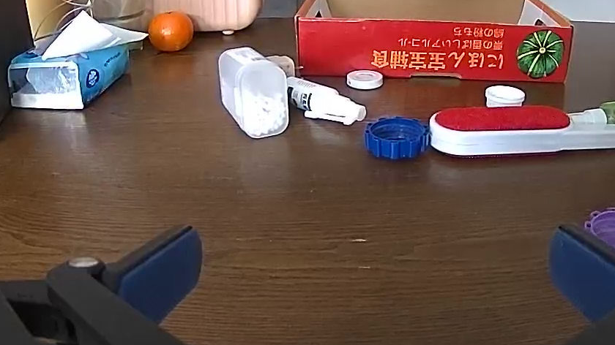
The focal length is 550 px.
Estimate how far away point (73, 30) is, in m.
0.51
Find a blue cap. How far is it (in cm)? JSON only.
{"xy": [397, 136], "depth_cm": 47.3}
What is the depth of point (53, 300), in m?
0.08
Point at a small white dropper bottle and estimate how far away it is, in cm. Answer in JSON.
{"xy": [326, 107], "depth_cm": 51.5}
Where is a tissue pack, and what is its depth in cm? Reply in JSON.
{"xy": [67, 72], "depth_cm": 51.2}
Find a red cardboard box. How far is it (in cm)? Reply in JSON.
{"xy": [433, 44], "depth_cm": 62.4}
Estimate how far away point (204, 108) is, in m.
0.54
